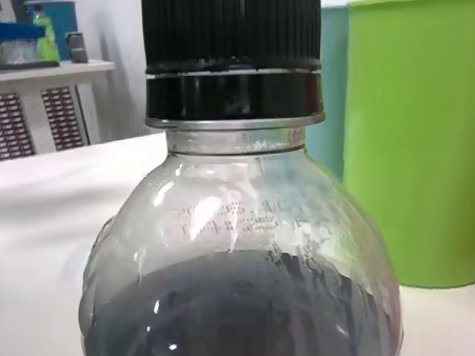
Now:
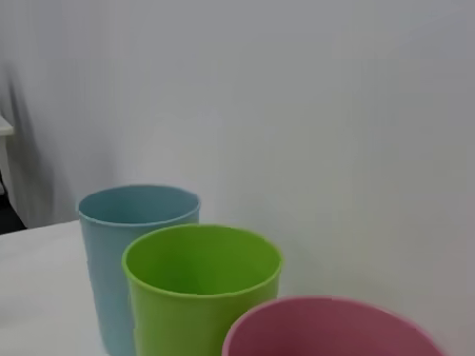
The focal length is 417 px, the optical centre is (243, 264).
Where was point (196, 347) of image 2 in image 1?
[473, 90]
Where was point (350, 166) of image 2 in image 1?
out of view
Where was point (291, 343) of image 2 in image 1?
out of view
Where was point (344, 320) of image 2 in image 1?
out of view
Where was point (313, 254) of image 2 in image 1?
out of view
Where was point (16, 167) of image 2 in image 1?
[106, 126]
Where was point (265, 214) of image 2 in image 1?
hidden
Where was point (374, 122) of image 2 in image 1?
out of view
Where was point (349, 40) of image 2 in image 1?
out of view
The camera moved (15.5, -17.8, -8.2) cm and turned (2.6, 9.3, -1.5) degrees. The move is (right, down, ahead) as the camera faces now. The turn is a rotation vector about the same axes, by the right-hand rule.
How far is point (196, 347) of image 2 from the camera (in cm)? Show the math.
In image 1: (473, 90)
Lens distortion: small
Without the rotation = (473, 90) rotated by (-2.6, -9.3, 1.5) degrees = (392, 128)
Shift in y = 128 − 347 = -219 px
Pixels from centre = 128 − 264 = -136 px
Depth = (focal length × move down − pixels from centre × move ahead) ÷ shift = (417 × (-17.8) − (-136) × (-8.2)) ÷ (-219) = (-7422.6 − 1115.2) ÷ (-219) = -8537.8 ÷ (-219) = 39.0 cm
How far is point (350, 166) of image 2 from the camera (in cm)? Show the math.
In image 1: out of view, so can't triangulate
Depth ≈ 49.2 cm
